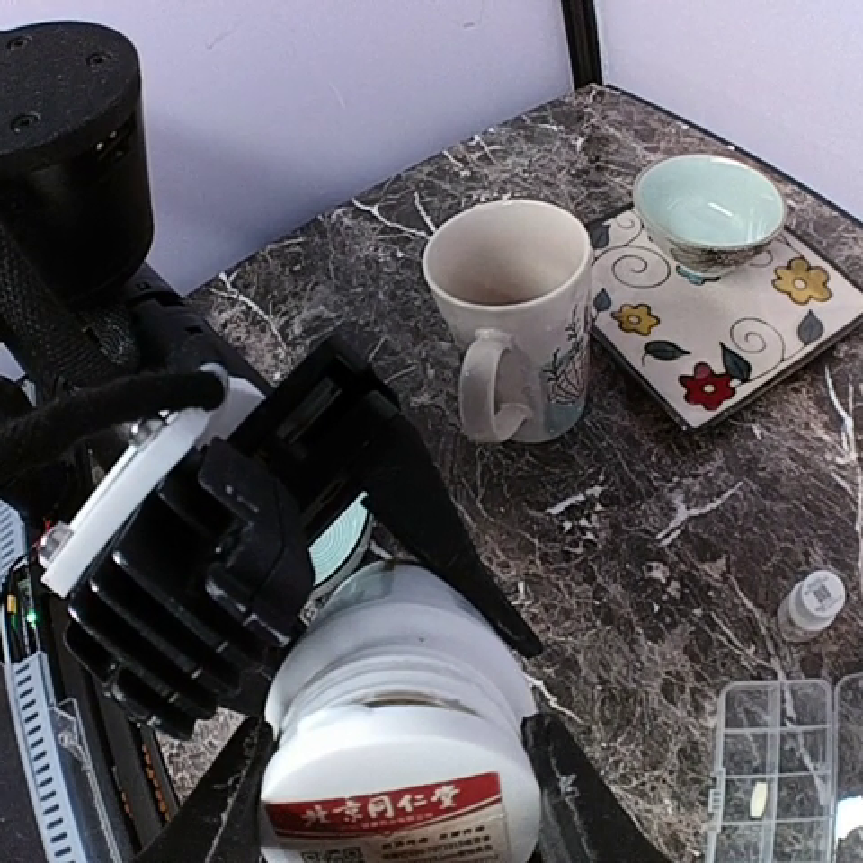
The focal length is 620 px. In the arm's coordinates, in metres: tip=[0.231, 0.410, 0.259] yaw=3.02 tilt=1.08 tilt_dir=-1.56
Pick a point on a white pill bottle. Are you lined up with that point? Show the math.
White pill bottle: at (400, 702)
Where the gripper would land, going straight down: (399, 745)
Error right in the image ≈ 0.007 m
Error up in the image ≈ 0.003 m
Image right, in the arm's axes = (cos(yaw), sin(yaw)) = (cos(3.02), sin(3.02)) = (-0.993, 0.121)
Image up, in the arm's axes = (-sin(yaw), cos(yaw)) = (-0.121, -0.993)
Move = error right × image right + error up × image up = 0.007 × (-0.993, 0.121) + 0.003 × (-0.121, -0.993) = (-0.007, -0.002) m
New position = tip + move = (0.231, 0.410) + (-0.007, -0.002) = (0.224, 0.408) m
Length of the move = √((-0.007)² + (-0.002)²) = 0.007 m
Lined up (within 0.02 m)? 0.007 < 0.02, so yes
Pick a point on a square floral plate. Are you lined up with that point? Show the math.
Square floral plate: at (707, 342)
Where the gripper would land, going straight down: (399, 745)
Error right in the image ≈ 0.168 m
Error up in the image ≈ 0.272 m
Image right, in the arm's axes = (cos(yaw), sin(yaw)) = (cos(3.02), sin(3.02)) = (-0.993, 0.121)
Image up, in the arm's axes = (-sin(yaw), cos(yaw)) = (-0.121, -0.993)
Move = error right × image right + error up × image up = 0.168 × (-0.993, 0.121) + 0.272 × (-0.121, -0.993) = (-0.200, -0.250) m
New position = tip + move = (0.231, 0.410) + (-0.200, -0.250) = (0.031, 0.160) m
Length of the move = √((-0.200)² + (-0.250)²) = 0.320 m
Lined up (within 0.02 m)? 0.320 ≥ 0.02, so no
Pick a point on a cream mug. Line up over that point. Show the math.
Cream mug: at (507, 261)
Where the gripper would land, going straight down: (399, 745)
Error right in the image ≈ 0.033 m
Error up in the image ≈ 0.278 m
Image right, in the arm's axes = (cos(yaw), sin(yaw)) = (cos(3.02), sin(3.02)) = (-0.993, 0.121)
Image up, in the arm's axes = (-sin(yaw), cos(yaw)) = (-0.121, -0.993)
Move = error right × image right + error up × image up = 0.033 × (-0.993, 0.121) + 0.278 × (-0.121, -0.993) = (-0.066, -0.272) m
New position = tip + move = (0.231, 0.410) + (-0.066, -0.272) = (0.165, 0.138) m
Length of the move = √((-0.066)² + (-0.272)²) = 0.280 m
Lined up to begin with (within 0.02 m)? 0.280 ≥ 0.02, so no
